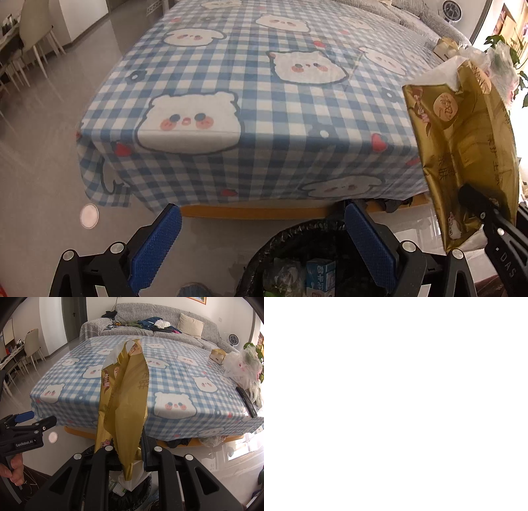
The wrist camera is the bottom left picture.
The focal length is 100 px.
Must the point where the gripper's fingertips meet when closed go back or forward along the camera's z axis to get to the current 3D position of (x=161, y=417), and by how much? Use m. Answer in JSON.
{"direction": "forward", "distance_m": 0.087}

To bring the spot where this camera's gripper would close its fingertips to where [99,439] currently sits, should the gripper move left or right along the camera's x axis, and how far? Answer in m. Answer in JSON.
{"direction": "left", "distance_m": 0.044}

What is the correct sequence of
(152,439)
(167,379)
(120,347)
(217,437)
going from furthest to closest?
(217,437)
(167,379)
(120,347)
(152,439)

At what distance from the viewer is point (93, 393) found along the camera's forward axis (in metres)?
0.22

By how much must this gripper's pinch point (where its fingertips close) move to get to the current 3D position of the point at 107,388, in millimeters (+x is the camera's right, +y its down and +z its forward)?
(-43, -60, 22)

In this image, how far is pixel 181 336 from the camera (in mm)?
946

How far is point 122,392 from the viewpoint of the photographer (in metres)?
0.07

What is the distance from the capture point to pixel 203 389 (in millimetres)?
249

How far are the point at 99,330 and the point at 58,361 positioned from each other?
869mm

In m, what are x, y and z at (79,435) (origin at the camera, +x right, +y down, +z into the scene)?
(-0.285, 0.163, 0.453)

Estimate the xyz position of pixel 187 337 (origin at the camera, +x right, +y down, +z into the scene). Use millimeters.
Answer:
(693, -886, 990)

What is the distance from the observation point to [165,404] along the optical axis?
8.15 inches

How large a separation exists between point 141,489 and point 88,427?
29.6cm

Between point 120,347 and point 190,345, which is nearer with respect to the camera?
point 120,347

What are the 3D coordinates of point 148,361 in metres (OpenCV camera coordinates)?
(0.047, -0.146, 0.324)

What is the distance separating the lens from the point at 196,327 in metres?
1.04

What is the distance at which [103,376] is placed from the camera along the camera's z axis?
0.530ft

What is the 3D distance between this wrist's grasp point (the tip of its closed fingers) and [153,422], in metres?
0.11

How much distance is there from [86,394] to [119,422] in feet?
0.62

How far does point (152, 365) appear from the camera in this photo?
0.31 m

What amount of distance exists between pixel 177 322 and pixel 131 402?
1828mm

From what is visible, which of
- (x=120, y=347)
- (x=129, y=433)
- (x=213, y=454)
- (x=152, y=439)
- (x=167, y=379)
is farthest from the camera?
(x=213, y=454)

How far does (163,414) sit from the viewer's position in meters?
0.21

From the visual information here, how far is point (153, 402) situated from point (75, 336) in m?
3.84

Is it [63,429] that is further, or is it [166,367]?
[63,429]

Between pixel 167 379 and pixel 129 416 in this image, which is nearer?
pixel 129 416

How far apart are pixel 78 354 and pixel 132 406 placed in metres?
0.46
